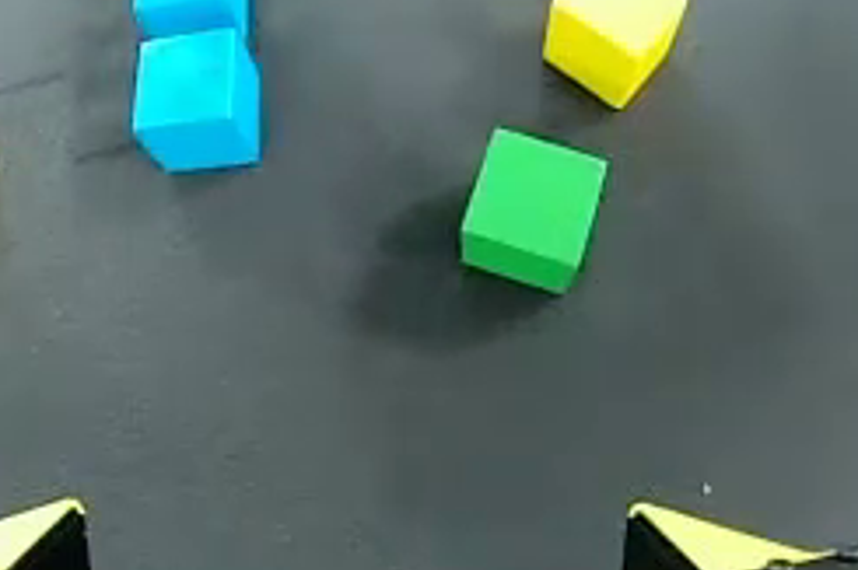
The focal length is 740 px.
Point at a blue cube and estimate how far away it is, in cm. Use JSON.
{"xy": [197, 99], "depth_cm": 19.8}
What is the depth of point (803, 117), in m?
0.20
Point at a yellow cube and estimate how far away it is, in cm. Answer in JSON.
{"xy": [618, 19], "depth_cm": 18.8}
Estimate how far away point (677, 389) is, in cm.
18.4
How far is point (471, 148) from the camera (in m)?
0.21
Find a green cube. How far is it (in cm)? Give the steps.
Location: (534, 204)
Edges: (475, 194), (589, 228)
Span in pixels = √((589 - 475)² + (228 - 194)²) = 119 px
Real span ≈ 2.9 cm
Distance from the camera = focal length × real span / span in pixels = 740 × 2.9 / 119 = 18.0 cm
